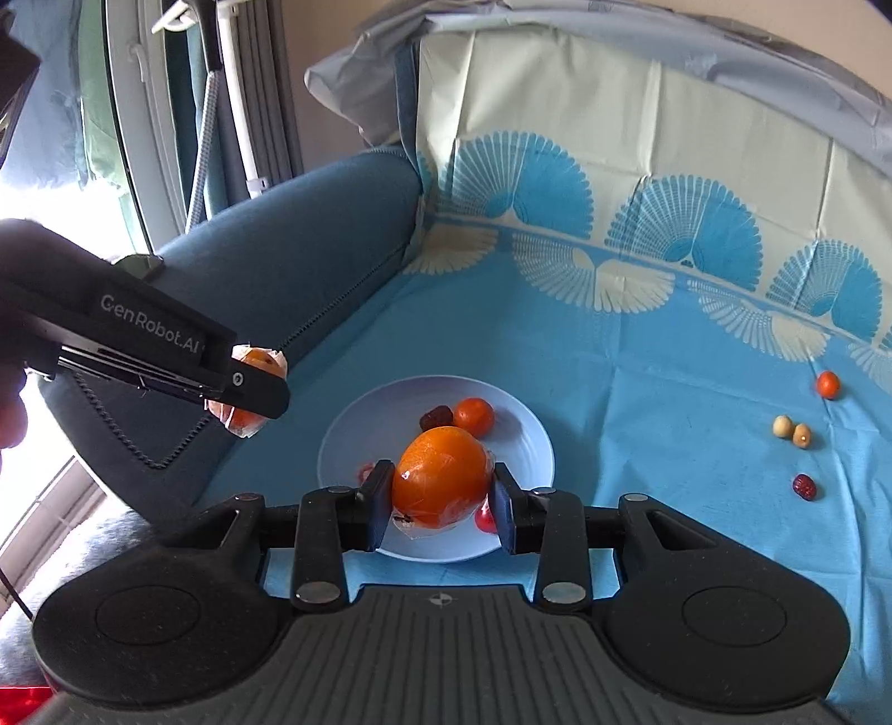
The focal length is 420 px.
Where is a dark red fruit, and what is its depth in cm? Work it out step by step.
Position in the image: (444, 414)
Opposite edges: (419, 421), (453, 413)
Size in the image = sqrt((453 - 419)^2 + (421 - 413)^2) = 35 px
Physical size: about 3.1 cm
Depth = focal length * physical size / size in the image = 420 * 3.1 / 35 = 37.2 cm
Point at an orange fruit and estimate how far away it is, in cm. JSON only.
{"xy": [444, 472], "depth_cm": 12.4}
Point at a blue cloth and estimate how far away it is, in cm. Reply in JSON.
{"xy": [658, 404], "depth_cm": 40.0}
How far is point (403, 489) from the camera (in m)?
0.124
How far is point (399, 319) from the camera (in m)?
0.518
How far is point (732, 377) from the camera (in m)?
0.419
